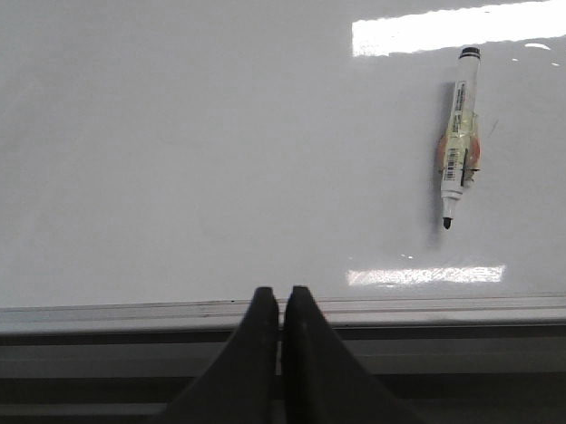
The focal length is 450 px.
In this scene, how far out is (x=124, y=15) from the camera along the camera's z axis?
0.391 m

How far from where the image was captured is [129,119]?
0.367m

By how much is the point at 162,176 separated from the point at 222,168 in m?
0.048

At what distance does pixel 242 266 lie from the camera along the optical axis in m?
0.333

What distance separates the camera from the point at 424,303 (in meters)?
0.321

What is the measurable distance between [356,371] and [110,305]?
293mm

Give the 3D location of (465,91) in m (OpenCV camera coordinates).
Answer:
(0.131, -0.087, 0.321)

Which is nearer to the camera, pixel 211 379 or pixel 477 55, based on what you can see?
pixel 211 379

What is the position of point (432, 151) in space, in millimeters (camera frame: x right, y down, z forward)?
(113, -46, 339)

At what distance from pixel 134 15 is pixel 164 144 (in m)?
0.127

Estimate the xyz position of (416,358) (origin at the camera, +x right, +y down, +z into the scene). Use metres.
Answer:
(0.099, 0.109, 0.341)

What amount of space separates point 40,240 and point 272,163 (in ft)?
0.620

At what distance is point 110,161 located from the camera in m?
0.360

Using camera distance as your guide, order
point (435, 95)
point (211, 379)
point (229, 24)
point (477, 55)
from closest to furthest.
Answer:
point (211, 379), point (477, 55), point (435, 95), point (229, 24)

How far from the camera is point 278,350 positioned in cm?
10.8

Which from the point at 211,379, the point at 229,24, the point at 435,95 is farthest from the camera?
the point at 229,24

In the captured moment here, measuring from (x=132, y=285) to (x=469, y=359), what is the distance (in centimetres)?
25.5

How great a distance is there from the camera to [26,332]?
328 mm

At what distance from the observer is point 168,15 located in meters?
0.387

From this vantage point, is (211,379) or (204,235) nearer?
(211,379)

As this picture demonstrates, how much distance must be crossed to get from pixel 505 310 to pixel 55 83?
15.57 inches

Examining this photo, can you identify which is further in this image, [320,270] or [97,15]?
[97,15]

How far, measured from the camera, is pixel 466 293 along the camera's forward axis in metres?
0.320
